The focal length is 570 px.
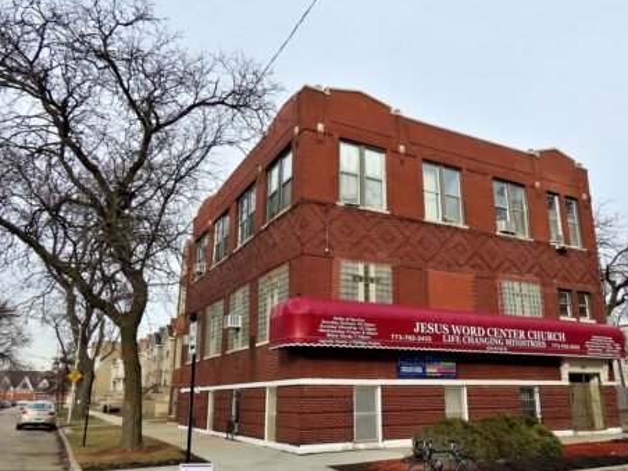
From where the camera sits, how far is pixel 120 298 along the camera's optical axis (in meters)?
19.1

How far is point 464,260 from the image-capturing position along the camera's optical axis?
66.5 feet

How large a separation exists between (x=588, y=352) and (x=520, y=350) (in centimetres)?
389

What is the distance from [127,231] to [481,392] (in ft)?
41.0

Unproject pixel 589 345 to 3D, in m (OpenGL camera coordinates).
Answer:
(10.65, -4.24, -21.31)

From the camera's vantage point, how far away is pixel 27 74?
53.2ft

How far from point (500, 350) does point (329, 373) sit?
6.29 m

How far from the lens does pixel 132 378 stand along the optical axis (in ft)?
57.5

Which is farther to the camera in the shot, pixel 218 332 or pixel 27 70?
pixel 218 332

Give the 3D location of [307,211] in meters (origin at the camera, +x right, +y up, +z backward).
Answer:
(-0.18, 0.73, -17.89)

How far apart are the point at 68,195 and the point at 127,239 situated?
10.1 ft

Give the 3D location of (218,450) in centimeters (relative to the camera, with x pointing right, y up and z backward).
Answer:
(-286, -651, -1729)

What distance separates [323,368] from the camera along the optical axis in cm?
1647

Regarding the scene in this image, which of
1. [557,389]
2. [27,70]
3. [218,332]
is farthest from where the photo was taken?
[218,332]

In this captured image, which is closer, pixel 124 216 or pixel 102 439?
pixel 124 216

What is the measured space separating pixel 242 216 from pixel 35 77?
415 inches

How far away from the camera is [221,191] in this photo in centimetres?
2871

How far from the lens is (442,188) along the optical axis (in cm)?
2096

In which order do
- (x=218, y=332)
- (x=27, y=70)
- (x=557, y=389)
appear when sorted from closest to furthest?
(x=27, y=70) → (x=557, y=389) → (x=218, y=332)

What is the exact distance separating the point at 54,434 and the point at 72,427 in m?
1.00

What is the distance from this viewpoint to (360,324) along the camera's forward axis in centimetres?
1656

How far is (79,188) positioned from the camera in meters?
17.5

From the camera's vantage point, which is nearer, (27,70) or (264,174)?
(27,70)
